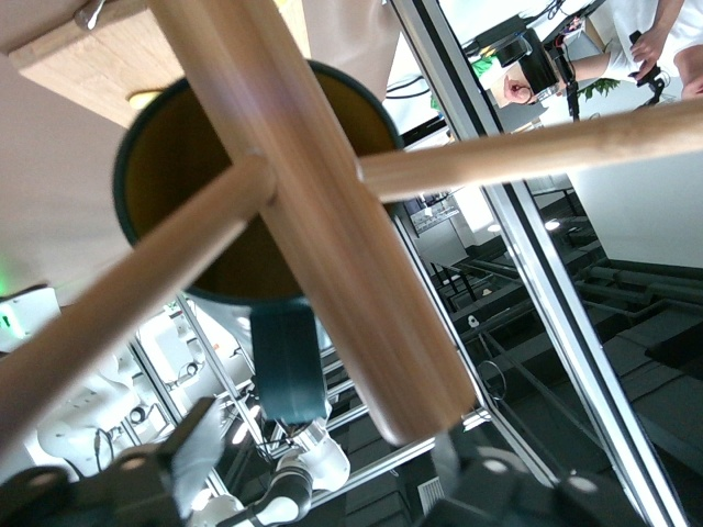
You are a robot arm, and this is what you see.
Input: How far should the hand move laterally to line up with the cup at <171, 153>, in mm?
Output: left by 46
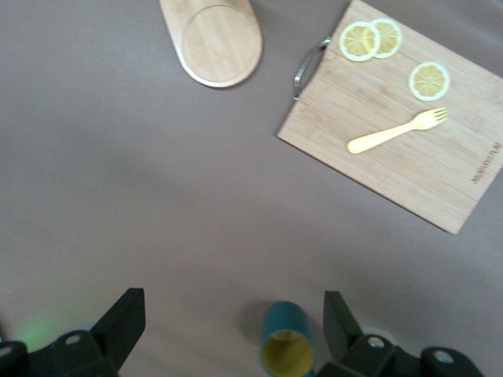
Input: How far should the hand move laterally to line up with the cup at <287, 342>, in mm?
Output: right by 66
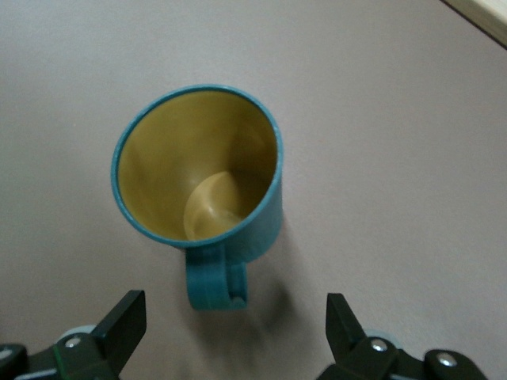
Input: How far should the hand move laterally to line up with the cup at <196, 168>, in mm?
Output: left by 33
